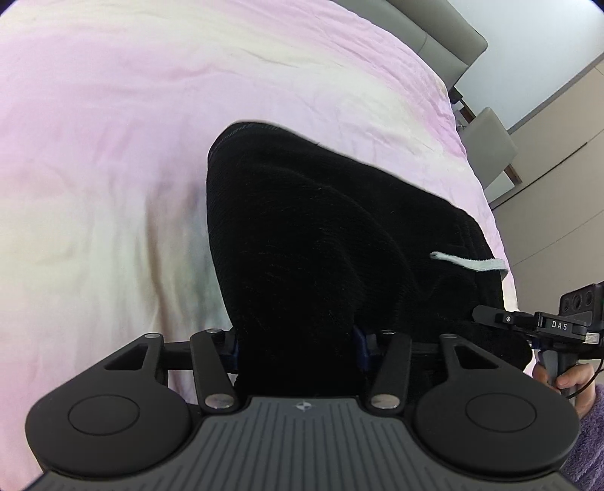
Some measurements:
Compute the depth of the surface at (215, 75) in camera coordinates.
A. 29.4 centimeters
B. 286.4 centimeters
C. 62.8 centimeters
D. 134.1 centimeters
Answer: A
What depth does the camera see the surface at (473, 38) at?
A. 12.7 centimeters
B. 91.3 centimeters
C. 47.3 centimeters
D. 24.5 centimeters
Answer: B
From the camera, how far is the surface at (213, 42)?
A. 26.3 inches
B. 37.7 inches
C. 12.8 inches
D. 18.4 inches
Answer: C
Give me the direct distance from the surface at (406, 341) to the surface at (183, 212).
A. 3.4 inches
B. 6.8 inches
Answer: B
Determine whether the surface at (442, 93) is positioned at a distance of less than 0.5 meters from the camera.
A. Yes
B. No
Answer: B
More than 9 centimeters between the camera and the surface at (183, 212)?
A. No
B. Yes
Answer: B
